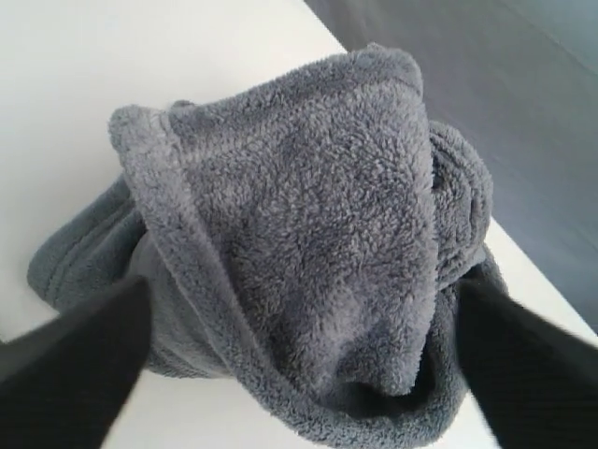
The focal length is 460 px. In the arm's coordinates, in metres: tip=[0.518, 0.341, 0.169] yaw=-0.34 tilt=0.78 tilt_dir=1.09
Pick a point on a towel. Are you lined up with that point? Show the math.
Towel: at (302, 220)
Where the gripper would land if it went straight down: (274, 357)
Gap right in the image ≈ 0.006 m
Gap up in the image ≈ 0.047 m
Image right, in the arm's axes = (cos(yaw), sin(yaw)) = (cos(-0.34), sin(-0.34)) = (0.943, -0.333)
Image up, in the arm's axes = (-sin(yaw), cos(yaw)) = (0.333, 0.943)
Move = gap right · image right + gap up · image up = 0.006 · (0.943, -0.333) + 0.047 · (0.333, 0.943) = (0.021, 0.042) m
Target = tip + move = (0.518, 0.341) + (0.021, 0.042) = (0.539, 0.383) m
Length of the move = √(0.021² + 0.042²) = 0.047 m
Lined up (within 0.02 m)? 0.047 ≥ 0.02, so no
